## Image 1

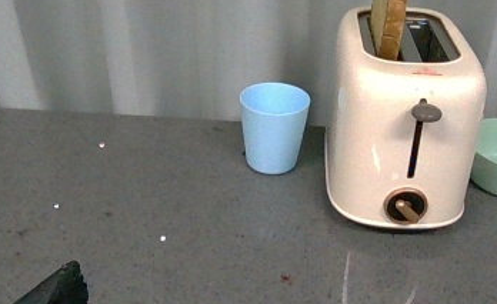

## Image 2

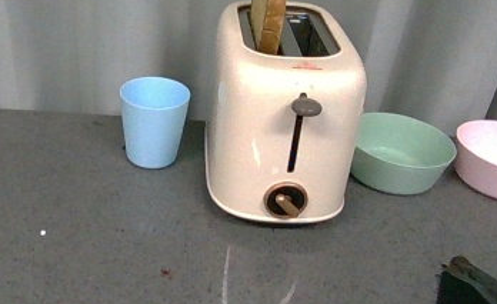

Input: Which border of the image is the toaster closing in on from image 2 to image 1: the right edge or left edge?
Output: right edge
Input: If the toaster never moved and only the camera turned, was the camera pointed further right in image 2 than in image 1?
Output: yes
